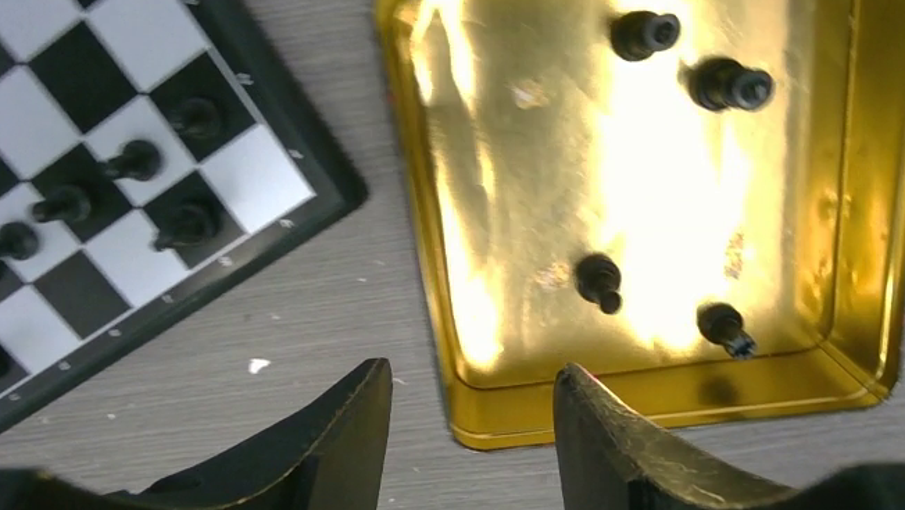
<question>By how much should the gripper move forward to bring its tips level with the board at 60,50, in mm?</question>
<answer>approximately 129 mm</answer>
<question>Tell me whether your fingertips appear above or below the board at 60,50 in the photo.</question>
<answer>below</answer>
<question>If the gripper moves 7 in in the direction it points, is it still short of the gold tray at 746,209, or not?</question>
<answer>no</answer>
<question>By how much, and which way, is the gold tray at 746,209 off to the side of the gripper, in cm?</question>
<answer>right by 11.3 cm</answer>
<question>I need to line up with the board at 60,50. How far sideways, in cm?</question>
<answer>left by 15.1 cm</answer>
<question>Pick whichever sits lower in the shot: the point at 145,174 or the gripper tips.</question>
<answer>the gripper tips</answer>
